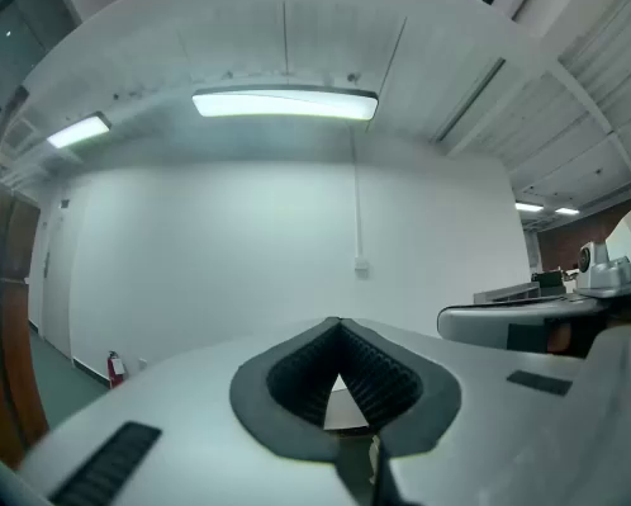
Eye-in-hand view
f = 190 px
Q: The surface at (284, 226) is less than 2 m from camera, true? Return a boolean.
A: true
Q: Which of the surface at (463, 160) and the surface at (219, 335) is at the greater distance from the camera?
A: the surface at (463, 160)
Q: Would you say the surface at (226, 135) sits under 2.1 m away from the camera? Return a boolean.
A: true
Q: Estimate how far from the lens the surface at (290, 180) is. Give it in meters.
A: approximately 1.45 m
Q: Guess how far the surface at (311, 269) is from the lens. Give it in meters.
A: approximately 1.35 m
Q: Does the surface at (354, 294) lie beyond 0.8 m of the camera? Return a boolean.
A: true
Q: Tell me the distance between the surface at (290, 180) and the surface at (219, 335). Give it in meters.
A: approximately 1.26 m
